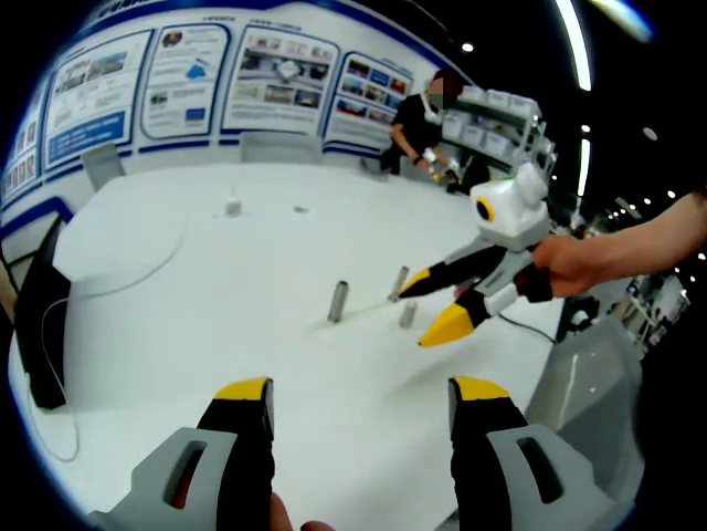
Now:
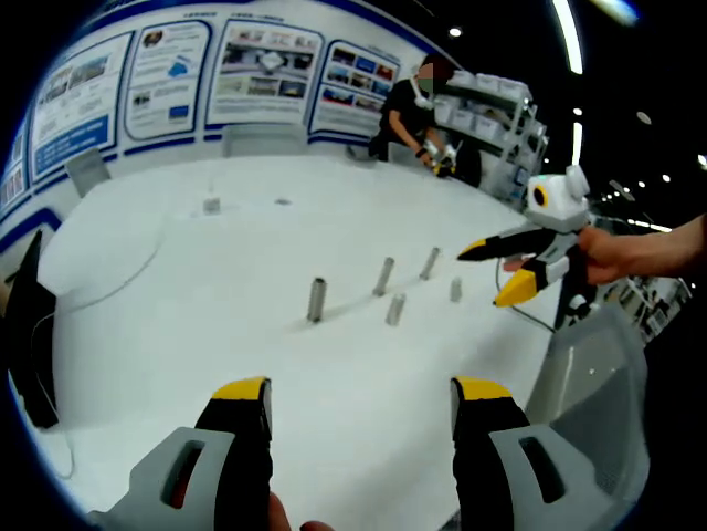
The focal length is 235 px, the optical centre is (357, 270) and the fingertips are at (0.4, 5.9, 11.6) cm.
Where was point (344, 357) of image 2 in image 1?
[360, 356]
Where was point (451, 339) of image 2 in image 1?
[458, 345]
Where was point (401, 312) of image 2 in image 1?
[413, 318]
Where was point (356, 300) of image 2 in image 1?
[373, 304]
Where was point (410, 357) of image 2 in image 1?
[419, 361]
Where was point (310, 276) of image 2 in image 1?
[333, 279]
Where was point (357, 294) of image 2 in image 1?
[374, 299]
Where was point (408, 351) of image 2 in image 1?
[418, 355]
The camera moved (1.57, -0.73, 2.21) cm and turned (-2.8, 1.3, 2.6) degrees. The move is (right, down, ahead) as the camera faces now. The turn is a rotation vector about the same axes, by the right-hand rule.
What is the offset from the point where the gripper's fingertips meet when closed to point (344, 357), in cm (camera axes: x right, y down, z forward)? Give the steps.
Match in image 1: (360, 356)
Lens distortion: too large to triangulate
Depth ≈ 23.4 cm
Right of the camera ≈ -1.4 cm
Down from the camera ≈ 9.1 cm
From the fingertips = (right, down, depth) - fingertips = (-1.4, 9.1, 23.4) - (0.4, 5.9, 11.6) = (-1.8, 3.2, 11.8) cm
Between the fingers? no
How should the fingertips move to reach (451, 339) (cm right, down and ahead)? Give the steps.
Match in image 1: (458, 345)
Lens distortion: too large to triangulate
Depth ≈ 28.6 cm
Right of the camera ≈ 12.5 cm
Down from the camera ≈ 9.1 cm
From the fingertips = (right, down, depth) - fingertips = (12.5, 9.1, 28.6) - (0.4, 5.9, 11.6) = (12.1, 3.2, 17.0) cm
Between the fingers? no
